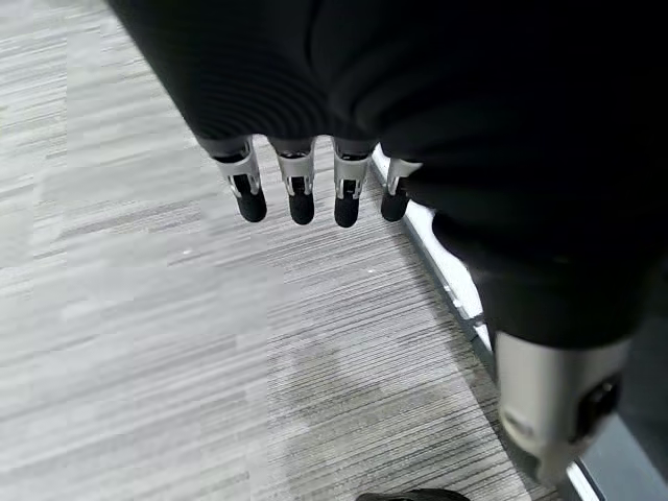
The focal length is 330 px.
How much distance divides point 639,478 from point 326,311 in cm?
52.9

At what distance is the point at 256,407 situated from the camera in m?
0.593

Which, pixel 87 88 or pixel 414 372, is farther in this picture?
pixel 87 88

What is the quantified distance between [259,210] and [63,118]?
144.5cm

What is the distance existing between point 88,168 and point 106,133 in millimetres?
181

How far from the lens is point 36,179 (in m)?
0.963

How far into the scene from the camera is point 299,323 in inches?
26.90

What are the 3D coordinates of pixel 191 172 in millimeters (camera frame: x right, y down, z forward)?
(-443, -301, 974)

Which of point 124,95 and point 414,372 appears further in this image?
point 124,95

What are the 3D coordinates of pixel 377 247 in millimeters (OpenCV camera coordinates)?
(93, -60, 790)

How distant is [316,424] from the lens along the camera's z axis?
576 millimetres

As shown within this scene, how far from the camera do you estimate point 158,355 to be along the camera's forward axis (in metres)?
0.648

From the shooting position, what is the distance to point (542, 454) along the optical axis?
0.080m

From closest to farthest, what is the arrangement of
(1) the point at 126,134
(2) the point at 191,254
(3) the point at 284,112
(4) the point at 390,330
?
(3) the point at 284,112
(4) the point at 390,330
(2) the point at 191,254
(1) the point at 126,134

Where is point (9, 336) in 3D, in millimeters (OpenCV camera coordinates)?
(-683, 131, 668)

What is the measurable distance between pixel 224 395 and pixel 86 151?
960 millimetres

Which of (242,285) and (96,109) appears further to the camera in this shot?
(96,109)

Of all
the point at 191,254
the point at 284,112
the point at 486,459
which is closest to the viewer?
the point at 284,112

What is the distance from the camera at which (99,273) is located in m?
0.761

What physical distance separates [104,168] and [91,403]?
0.733m

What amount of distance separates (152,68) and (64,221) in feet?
3.465

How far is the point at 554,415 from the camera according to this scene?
67mm

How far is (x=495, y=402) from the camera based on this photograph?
59.1cm
